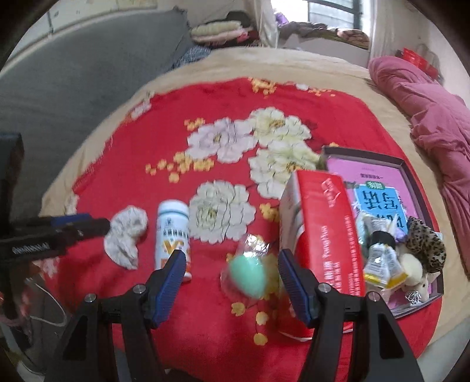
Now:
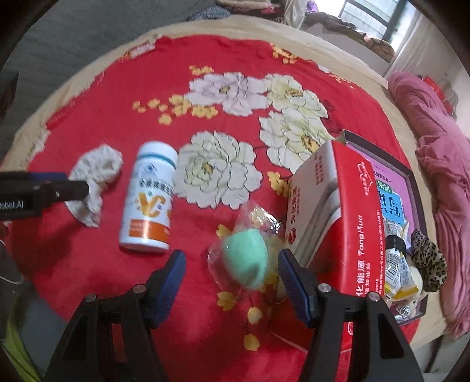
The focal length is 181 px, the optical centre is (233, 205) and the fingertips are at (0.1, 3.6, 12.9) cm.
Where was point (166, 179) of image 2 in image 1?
[182, 228]
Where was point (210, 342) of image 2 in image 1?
[227, 341]
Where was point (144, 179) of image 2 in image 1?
[166, 230]
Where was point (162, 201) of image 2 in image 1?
[181, 243]
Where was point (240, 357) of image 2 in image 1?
[252, 353]
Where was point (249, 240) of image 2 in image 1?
[249, 261]
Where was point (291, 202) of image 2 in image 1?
[280, 225]
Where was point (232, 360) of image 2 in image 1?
[246, 355]
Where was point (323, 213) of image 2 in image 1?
[293, 232]
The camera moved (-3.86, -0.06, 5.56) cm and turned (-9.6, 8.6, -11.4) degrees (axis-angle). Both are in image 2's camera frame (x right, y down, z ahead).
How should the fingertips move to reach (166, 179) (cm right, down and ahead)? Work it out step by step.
In image 1: (182, 228)
Lens distortion: too large to triangulate
Depth by eye ≈ 16.5 cm
Right of the camera ≈ -6.5 cm
Down from the camera ≈ -2.5 cm
Offset = (right, down, depth) − fingertips = (-6.5, -2.5, 16.5) − (0.1, 3.6, 12.9) = (-6.6, -6.1, 3.6) cm
Between the fingers? no
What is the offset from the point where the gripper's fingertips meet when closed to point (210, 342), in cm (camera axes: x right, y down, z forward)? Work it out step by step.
In image 1: (227, 341)
Lens distortion: too large to triangulate
Depth by eye ≈ 12.0 cm
Right of the camera ≈ -1.9 cm
Down from the camera ≈ 11.7 cm
Offset = (right, down, depth) − fingertips = (-1.9, 11.7, 12.0) − (0.1, 3.6, 12.9) = (-2.0, 8.1, -0.9) cm
Between the fingers? no
